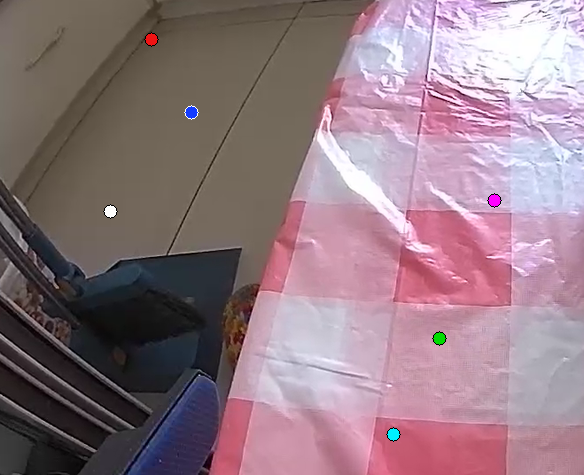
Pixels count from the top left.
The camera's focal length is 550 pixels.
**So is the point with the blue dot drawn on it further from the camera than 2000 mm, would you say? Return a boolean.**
false

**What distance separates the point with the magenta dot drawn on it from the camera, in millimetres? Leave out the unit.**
271

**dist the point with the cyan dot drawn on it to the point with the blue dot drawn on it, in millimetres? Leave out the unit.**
1051

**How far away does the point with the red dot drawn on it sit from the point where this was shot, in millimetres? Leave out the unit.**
1441

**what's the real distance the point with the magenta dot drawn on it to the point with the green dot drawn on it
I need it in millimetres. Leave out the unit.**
84

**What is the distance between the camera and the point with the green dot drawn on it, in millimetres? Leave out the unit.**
235

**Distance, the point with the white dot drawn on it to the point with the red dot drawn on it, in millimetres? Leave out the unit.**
628

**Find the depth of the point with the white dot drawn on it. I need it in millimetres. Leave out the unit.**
1054

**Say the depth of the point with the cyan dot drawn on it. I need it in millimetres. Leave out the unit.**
214

